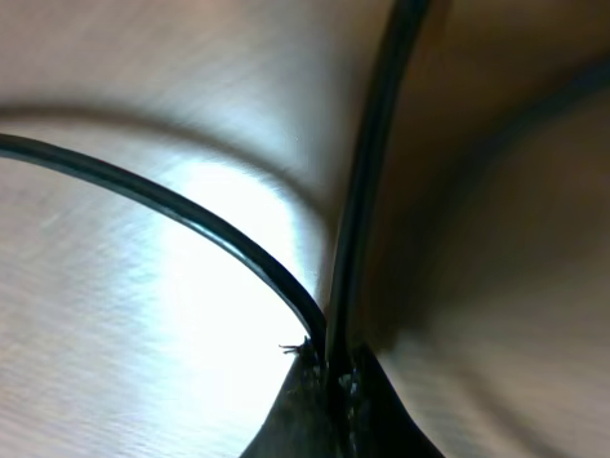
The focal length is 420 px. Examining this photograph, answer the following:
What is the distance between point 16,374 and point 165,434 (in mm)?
49

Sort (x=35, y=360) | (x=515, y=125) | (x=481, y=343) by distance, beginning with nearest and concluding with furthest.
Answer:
(x=515, y=125)
(x=481, y=343)
(x=35, y=360)

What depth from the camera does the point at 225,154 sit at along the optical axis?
3.55 inches

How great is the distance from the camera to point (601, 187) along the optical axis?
0.08 meters

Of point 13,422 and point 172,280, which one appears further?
point 13,422

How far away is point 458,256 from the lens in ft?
0.30

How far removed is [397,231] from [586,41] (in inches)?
1.92

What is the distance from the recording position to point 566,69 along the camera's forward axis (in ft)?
0.24

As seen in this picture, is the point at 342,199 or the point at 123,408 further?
the point at 123,408

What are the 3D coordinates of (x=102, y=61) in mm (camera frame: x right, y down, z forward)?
(-41, -34, 86)

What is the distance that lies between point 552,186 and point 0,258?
0.13 m

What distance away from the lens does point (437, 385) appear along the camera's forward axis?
0.11m

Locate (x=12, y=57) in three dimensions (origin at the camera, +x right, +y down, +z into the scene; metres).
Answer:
(-0.061, -0.036, 0.089)

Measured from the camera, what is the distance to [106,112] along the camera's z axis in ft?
0.30

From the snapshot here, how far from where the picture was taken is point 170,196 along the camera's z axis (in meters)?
0.10

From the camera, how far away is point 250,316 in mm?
107

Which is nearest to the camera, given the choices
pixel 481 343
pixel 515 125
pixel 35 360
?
pixel 515 125

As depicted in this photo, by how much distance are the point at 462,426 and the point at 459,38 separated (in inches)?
3.83

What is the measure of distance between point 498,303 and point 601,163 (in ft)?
0.12

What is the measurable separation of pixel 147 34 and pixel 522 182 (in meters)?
0.08

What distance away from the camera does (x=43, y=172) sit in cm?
9.9

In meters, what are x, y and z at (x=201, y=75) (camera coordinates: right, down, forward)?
(-0.020, -0.031, 0.084)

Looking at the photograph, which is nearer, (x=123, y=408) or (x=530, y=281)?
(x=530, y=281)
